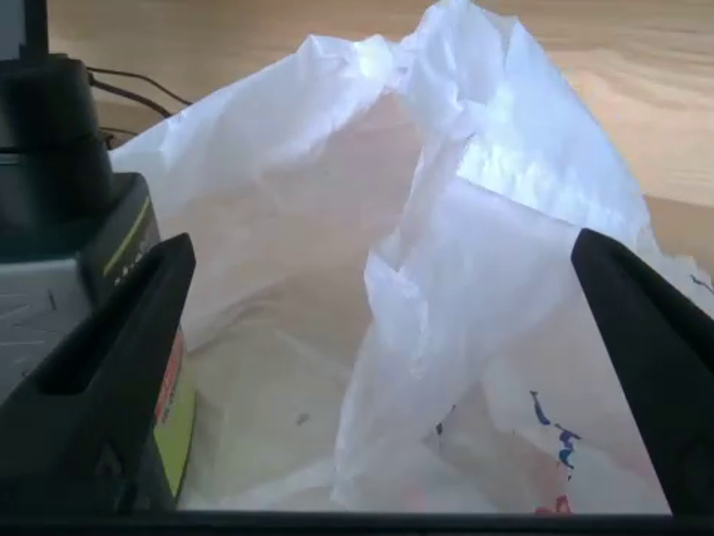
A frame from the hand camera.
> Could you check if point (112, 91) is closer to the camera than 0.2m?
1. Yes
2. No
2
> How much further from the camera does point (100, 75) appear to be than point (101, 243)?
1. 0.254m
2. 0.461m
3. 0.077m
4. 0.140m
2
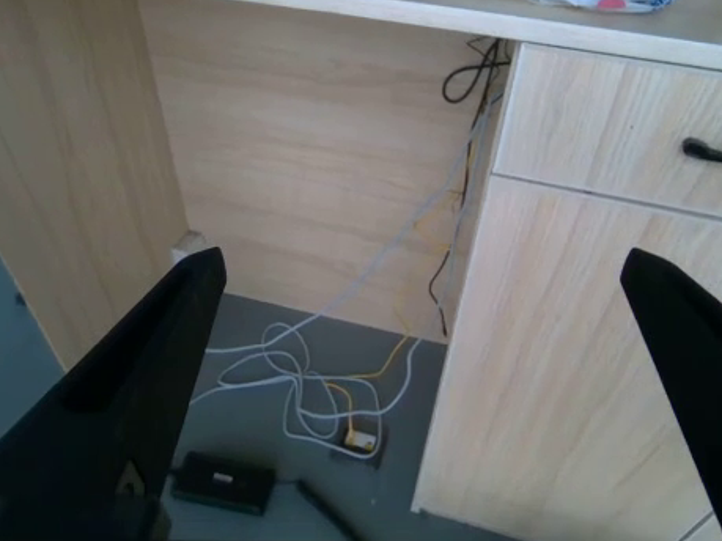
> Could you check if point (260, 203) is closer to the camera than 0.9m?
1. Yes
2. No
2
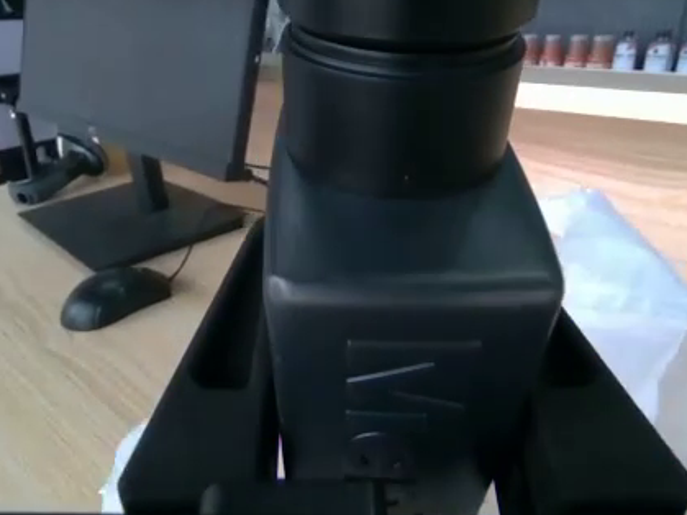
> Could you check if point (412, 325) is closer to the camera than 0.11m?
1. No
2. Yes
2
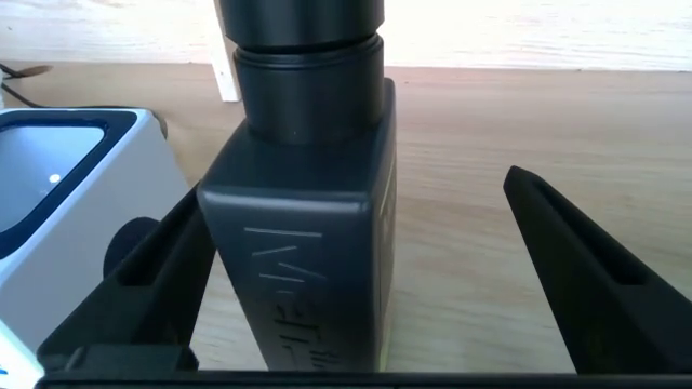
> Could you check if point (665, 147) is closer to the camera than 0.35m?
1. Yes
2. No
1
